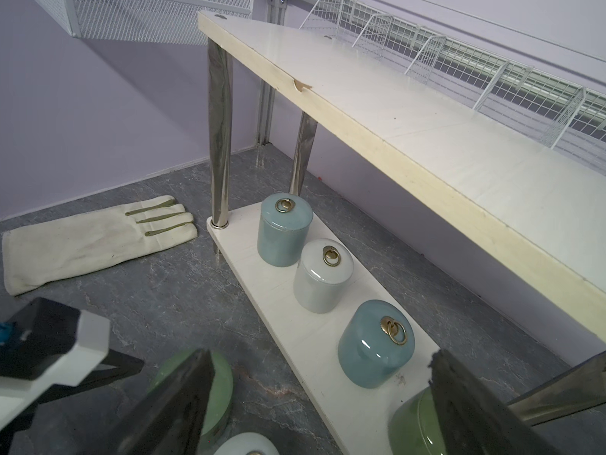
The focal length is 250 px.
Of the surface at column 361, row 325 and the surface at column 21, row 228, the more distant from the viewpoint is the surface at column 21, row 228.
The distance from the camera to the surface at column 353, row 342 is 299 millimeters.
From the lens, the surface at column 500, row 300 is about 540 millimeters away.
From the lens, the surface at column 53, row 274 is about 399 millimeters away.
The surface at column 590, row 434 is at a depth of 408 millimeters.
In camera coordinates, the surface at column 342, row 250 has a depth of 357 millimeters.
